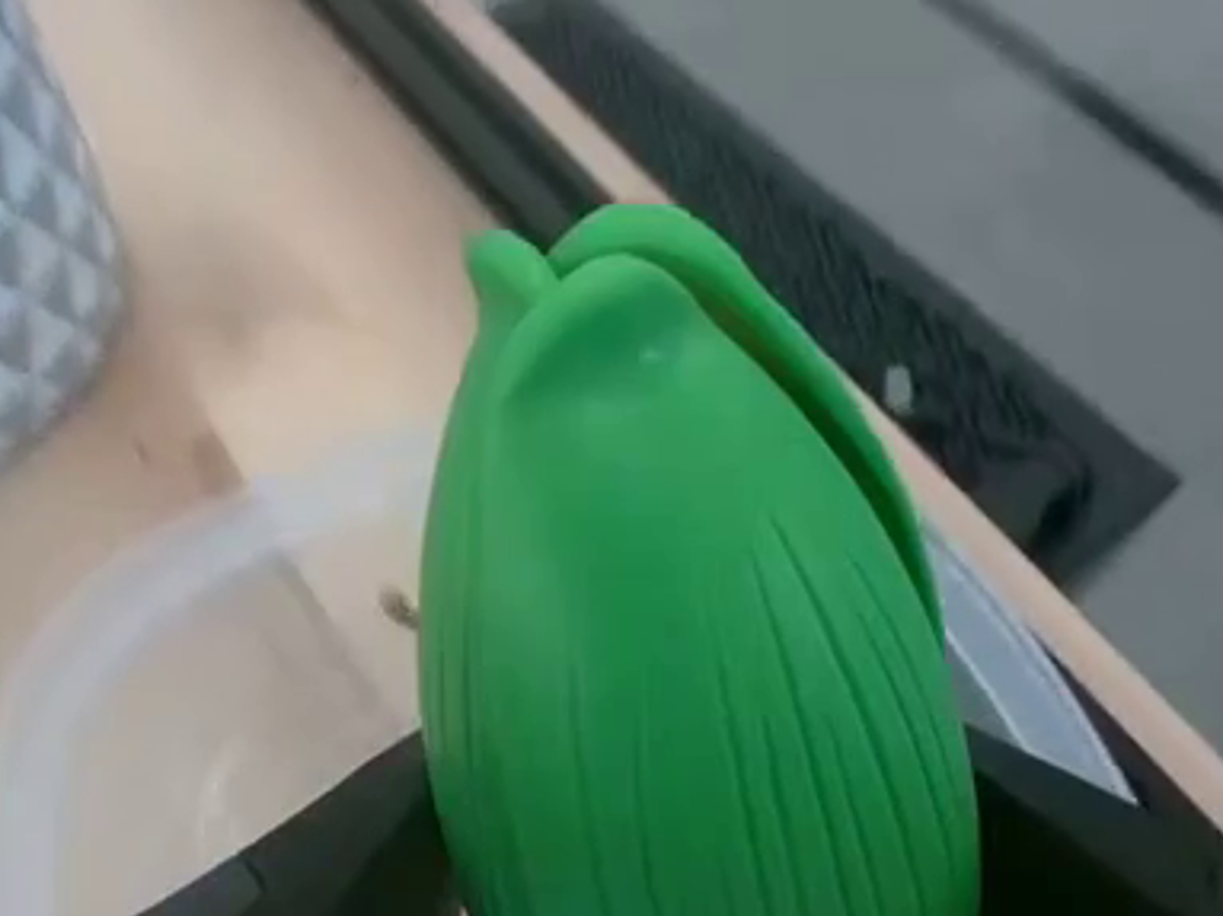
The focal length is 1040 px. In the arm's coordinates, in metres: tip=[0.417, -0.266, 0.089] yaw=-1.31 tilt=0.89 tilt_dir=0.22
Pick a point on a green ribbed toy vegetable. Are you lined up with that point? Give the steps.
Green ribbed toy vegetable: at (684, 703)
Where the gripper would land if lowered vertically: (691, 759)
Error right in the image: about -0.006 m
Error up in the image: about -0.010 m, ignoring height (the point only appears above the landing spot because of the viewpoint)
Image right, in the arm's axes = (cos(yaw), sin(yaw)) = (cos(-1.31), sin(-1.31)) = (0.258, -0.966)
Image up, in the arm's axes = (-sin(yaw), cos(yaw)) = (0.966, 0.258)
Move = error right * image right + error up * image up = -0.006 * (0.258, -0.966) + (-0.010) * (0.966, 0.258) = (-0.011, 0.003) m
New position = tip + move = (0.417, -0.266) + (-0.011, 0.003) = (0.406, -0.263) m
Distance to move = sqrt((-0.011)^2 + 0.003^2) = 0.011 m
Lined up (within 0.02 m)? 0.011 < 0.02, so yes
